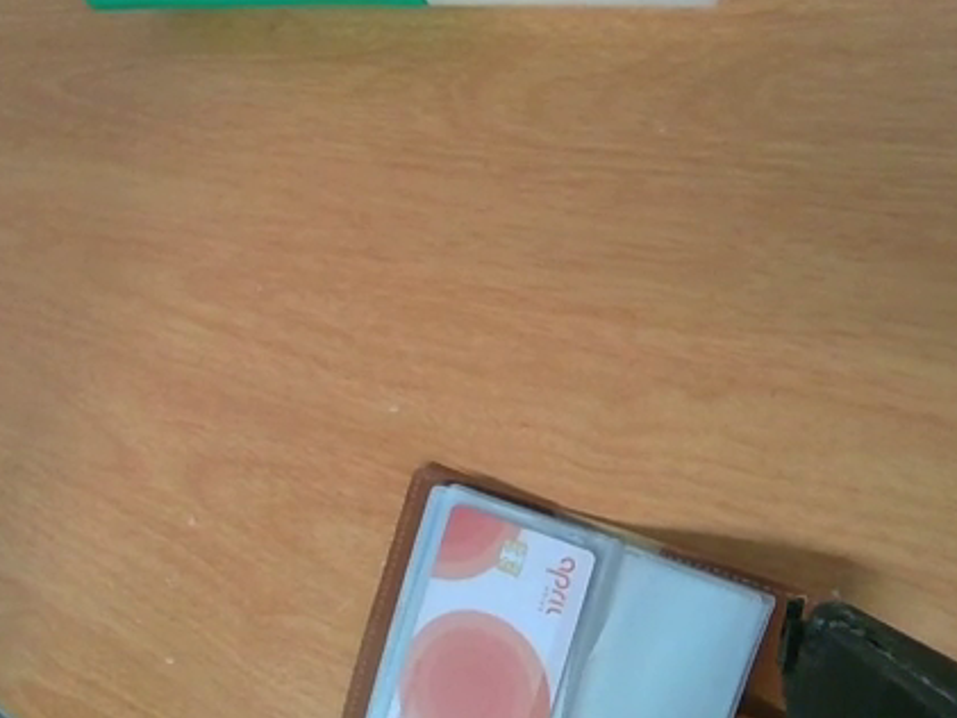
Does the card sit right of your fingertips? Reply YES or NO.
YES
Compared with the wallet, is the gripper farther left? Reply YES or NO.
YES
